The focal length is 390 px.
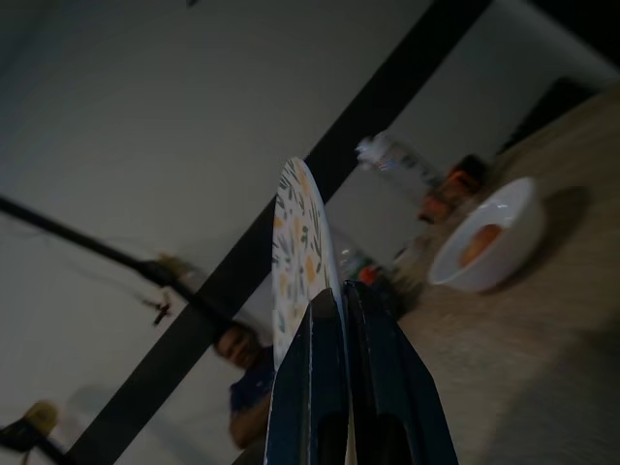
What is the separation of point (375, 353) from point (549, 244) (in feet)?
1.222

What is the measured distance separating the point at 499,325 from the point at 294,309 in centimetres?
22.9

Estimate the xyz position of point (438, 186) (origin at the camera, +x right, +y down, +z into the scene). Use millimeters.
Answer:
(239, -79, 747)

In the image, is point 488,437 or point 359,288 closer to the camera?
point 359,288

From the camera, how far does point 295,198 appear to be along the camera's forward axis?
19.3 cm

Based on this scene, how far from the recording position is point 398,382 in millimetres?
72

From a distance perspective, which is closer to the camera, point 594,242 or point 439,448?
point 439,448

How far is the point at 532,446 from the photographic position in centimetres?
22.1

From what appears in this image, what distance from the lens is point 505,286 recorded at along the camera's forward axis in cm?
39.9

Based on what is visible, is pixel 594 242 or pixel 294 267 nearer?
pixel 294 267

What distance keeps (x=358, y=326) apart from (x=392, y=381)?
0.016 meters

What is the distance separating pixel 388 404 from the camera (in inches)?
2.70

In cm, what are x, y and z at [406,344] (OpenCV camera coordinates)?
(2.0, 2.5, 8.2)

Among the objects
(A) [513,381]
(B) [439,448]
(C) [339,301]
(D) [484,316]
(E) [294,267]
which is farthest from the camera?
(D) [484,316]

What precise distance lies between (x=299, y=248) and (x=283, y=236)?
34 mm

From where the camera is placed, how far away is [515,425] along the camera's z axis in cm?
24.3

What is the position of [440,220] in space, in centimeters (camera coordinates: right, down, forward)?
(24.6, -1.4, 75.6)

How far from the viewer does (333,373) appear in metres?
0.074

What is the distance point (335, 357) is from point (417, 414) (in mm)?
18

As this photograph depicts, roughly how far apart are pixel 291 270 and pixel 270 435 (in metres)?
0.144

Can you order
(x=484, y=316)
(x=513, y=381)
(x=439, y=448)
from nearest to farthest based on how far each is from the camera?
1. (x=439, y=448)
2. (x=513, y=381)
3. (x=484, y=316)

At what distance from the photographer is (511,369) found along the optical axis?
0.288m

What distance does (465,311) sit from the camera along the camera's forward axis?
1.435ft
